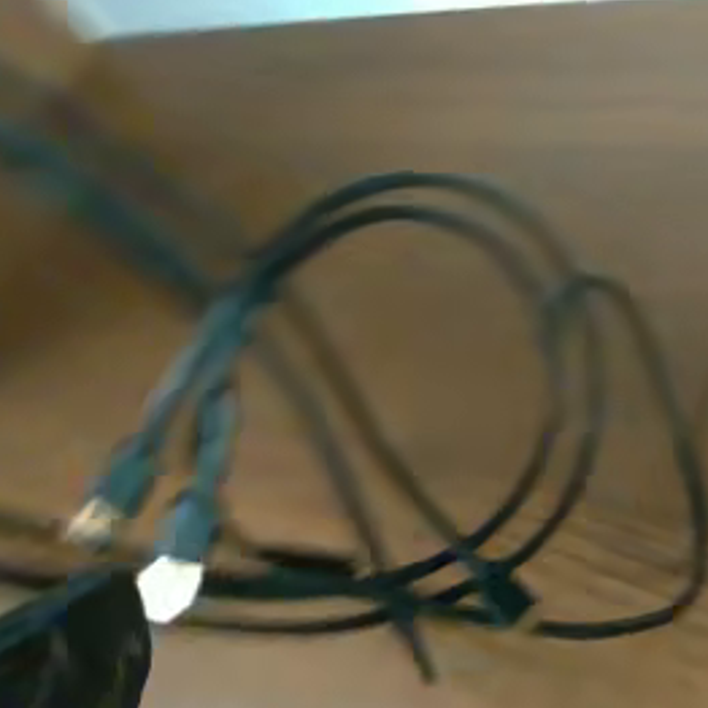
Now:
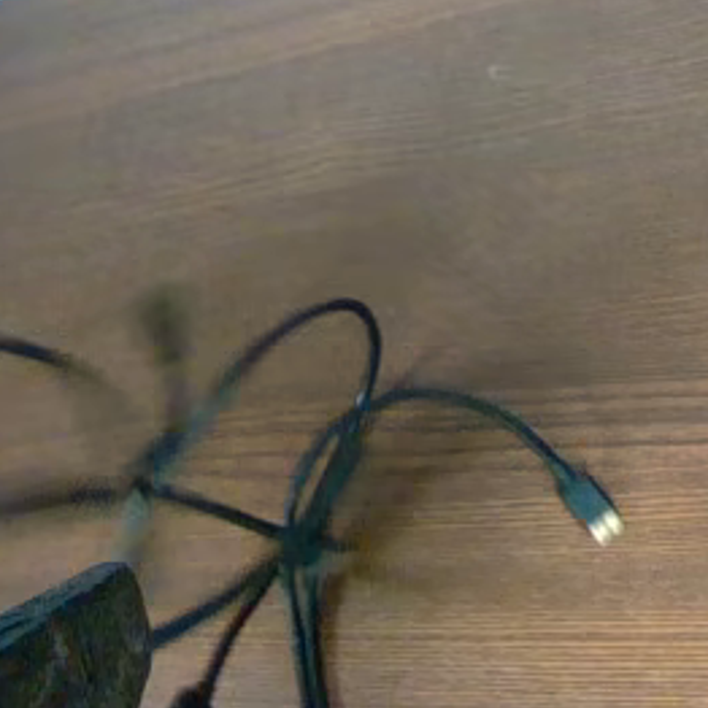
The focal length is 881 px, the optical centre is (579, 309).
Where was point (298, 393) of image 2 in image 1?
[599, 498]
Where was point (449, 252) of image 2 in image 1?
out of view
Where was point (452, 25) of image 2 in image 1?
out of view
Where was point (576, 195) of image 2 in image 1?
out of view
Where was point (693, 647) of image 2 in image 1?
out of view
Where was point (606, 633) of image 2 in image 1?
out of view
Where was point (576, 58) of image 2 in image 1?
out of view
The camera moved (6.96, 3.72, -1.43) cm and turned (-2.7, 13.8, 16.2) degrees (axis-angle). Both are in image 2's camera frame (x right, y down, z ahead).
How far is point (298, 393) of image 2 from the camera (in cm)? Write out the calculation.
Match in image 1: (599, 498)
Lens distortion: small
Without the rotation = (599, 498) rotated by (2.7, -13.8, -16.2) degrees = (435, 475)
Parallax in x = 435 - 298 = 137 px
Pixels from centre = 435 - 579 = -144 px
Depth = (focal length × move right - pixels from centre × move ahead) / parallax = (881 × 6.96 - (-144) × (-1.43)) / 137 = (6131.76 - 205.92) / 137 = 5925.84 / 137 = 43.3 cm
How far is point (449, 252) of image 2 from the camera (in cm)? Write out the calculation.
Match in image 1: out of view, so can't triangulate
Depth by eye ≈ 43.7 cm
